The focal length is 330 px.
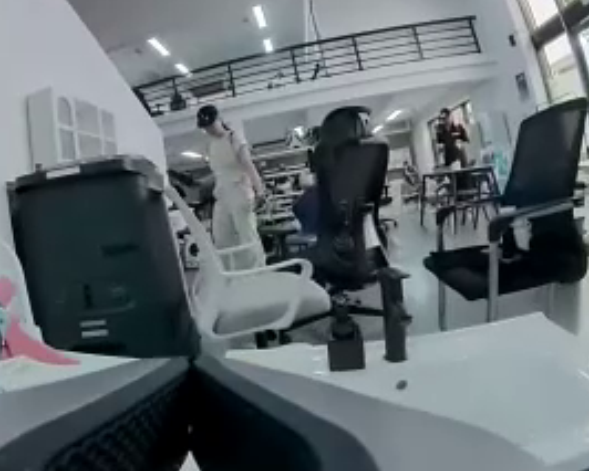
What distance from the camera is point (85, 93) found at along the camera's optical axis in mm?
2679

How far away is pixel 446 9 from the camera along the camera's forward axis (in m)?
5.20

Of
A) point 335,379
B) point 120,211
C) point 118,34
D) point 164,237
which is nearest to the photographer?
point 335,379

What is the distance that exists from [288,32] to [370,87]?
75.98 inches

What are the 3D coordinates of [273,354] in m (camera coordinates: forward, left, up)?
(0.723, 0.038, -0.260)

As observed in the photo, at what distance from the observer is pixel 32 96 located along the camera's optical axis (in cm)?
188.0

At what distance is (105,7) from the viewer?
4995 millimetres

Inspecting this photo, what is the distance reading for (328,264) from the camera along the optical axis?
1528 mm

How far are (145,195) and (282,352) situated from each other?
2.457 feet

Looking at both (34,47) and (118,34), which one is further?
(118,34)

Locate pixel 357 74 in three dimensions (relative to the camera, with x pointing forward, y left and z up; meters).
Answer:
(5.314, -1.150, 2.625)

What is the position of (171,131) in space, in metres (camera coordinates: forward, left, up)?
(5.961, 2.329, 2.033)

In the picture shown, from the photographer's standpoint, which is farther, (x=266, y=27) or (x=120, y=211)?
(x=266, y=27)

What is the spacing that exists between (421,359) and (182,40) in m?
6.91

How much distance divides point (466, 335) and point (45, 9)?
12.055 feet

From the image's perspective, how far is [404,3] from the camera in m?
5.21

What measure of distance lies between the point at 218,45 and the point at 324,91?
2.41 m

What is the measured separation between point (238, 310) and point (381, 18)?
607.5cm

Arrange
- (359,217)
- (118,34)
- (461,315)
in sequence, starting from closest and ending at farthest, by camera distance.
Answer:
(359,217) < (461,315) < (118,34)

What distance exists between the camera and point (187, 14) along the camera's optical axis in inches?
210.88

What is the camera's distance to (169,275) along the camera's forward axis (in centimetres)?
121.2

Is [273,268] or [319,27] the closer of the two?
[273,268]

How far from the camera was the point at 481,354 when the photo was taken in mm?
631
